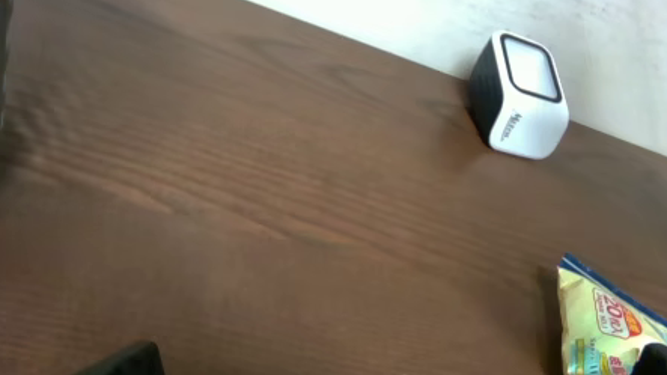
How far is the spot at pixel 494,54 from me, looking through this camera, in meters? 0.509 m.
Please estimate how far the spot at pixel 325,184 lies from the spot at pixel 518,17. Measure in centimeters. 36.3 cm.
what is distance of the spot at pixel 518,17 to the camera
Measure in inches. 22.5 in.
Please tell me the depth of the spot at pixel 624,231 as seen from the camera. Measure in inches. 18.8 in.
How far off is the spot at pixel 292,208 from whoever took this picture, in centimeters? 34.5 cm.
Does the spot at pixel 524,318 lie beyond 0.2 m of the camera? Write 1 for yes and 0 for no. 1
